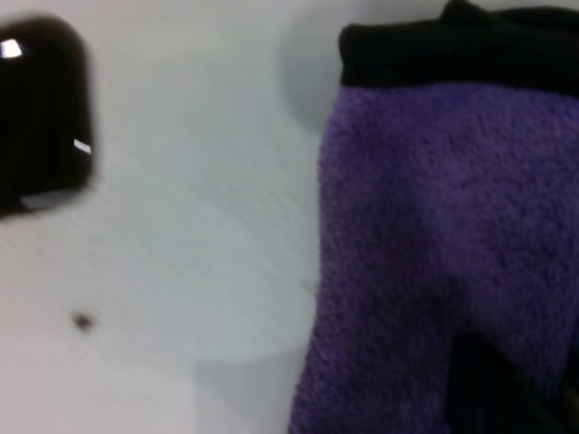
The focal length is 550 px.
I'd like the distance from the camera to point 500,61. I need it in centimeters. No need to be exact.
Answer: That's 13 cm.
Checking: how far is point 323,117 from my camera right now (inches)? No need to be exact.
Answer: 5 in, roughly.
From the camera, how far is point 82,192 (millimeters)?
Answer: Close to 138 mm.
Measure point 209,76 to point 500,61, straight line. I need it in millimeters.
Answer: Just about 68 mm.
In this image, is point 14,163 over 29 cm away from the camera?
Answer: No
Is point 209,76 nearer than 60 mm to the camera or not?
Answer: No
